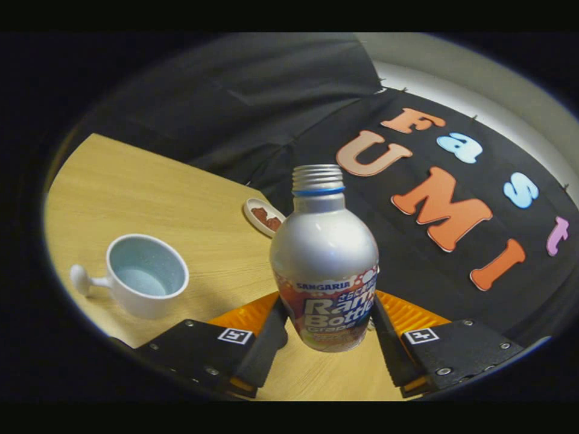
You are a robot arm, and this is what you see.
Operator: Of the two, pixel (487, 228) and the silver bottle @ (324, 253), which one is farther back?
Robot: Probably pixel (487, 228).
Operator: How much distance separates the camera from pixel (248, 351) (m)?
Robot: Pixel (248, 351) sits about 0.063m away.
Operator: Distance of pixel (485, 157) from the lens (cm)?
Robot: Somewhere near 49.1cm.
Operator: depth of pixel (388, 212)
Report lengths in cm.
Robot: Close to 71.9cm.
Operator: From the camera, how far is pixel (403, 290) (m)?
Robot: Pixel (403, 290) sits about 0.628m away.
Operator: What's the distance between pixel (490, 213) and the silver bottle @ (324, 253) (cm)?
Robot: Around 82.7cm.
